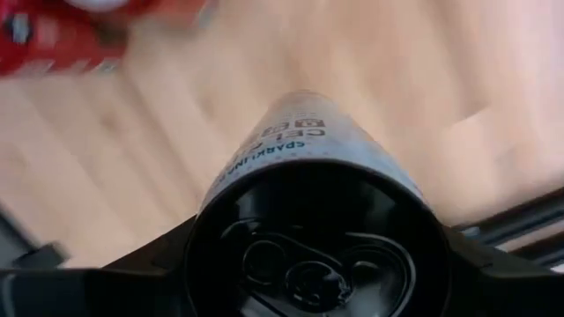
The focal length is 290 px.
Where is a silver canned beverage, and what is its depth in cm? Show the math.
Pixel: (315, 243)
Edges: (203, 203), (424, 203)
Size in pixels = 424 - 203 = 221 px
True size ≈ 5.3 cm
Distance = focal length · true size / size in pixels = 290 · 5.3 / 221 = 7.0 cm
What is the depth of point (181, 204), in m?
0.293
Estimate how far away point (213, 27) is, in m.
0.241
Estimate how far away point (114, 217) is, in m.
0.297
